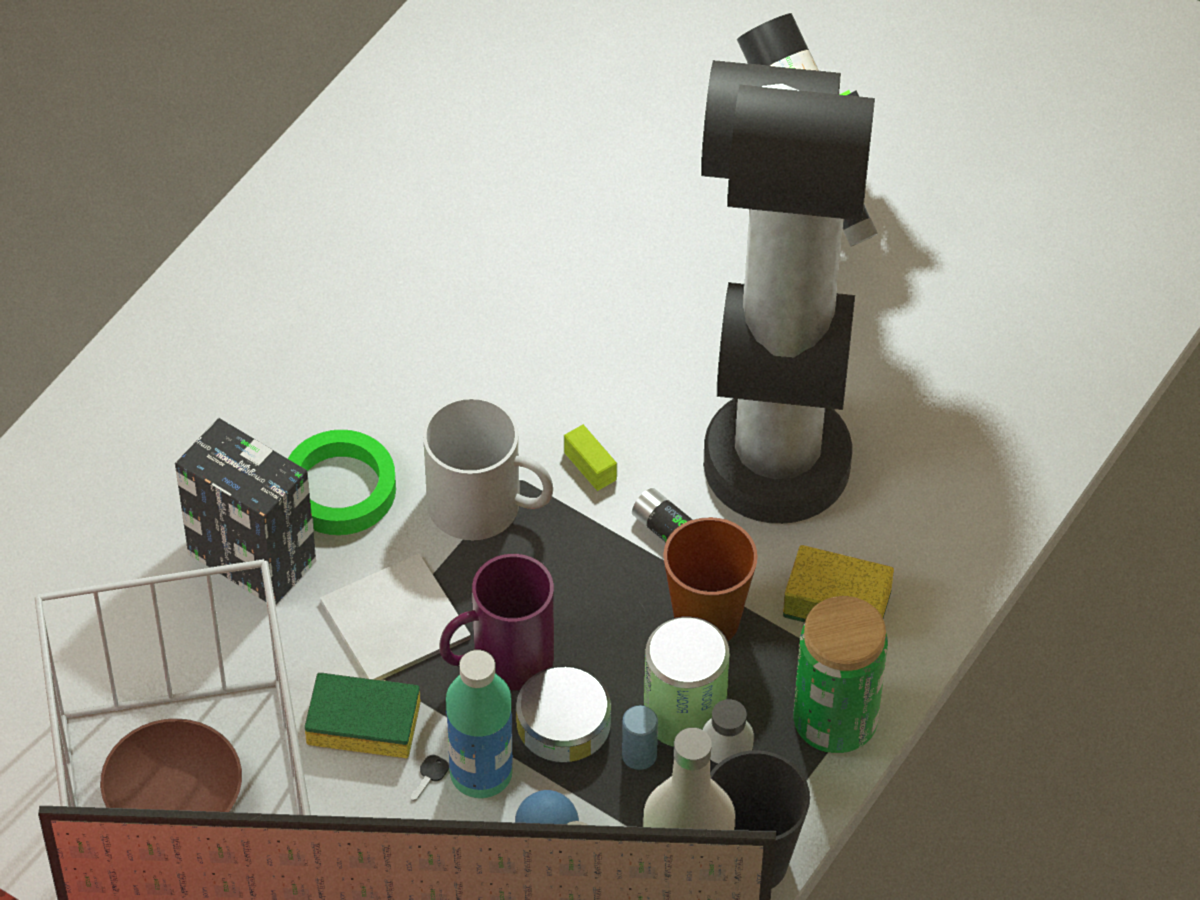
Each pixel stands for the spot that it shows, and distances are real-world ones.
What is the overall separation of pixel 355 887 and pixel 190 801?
1.694 ft

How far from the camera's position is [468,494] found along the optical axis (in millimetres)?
3434

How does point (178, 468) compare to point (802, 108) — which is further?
point (178, 468)

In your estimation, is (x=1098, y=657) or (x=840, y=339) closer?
(x=840, y=339)

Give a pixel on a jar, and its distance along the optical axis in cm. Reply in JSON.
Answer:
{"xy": [840, 674], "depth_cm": 325.1}

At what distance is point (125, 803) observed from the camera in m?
3.313

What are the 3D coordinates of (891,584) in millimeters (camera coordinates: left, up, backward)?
(-269, -124, -3443)

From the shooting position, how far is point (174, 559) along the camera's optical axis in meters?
3.479

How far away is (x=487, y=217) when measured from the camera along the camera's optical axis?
3.724 metres

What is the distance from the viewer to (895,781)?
13.756ft

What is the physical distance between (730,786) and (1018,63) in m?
0.969

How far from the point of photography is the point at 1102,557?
14.350ft

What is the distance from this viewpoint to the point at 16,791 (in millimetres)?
3331

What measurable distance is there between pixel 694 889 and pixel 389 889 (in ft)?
0.762

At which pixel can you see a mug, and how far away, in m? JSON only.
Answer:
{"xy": [509, 618], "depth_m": 3.425}

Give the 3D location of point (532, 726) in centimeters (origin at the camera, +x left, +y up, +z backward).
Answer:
(6.0, -24.7, -333.3)

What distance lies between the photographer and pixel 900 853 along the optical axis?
13.578 feet

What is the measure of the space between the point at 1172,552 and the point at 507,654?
4.197 ft
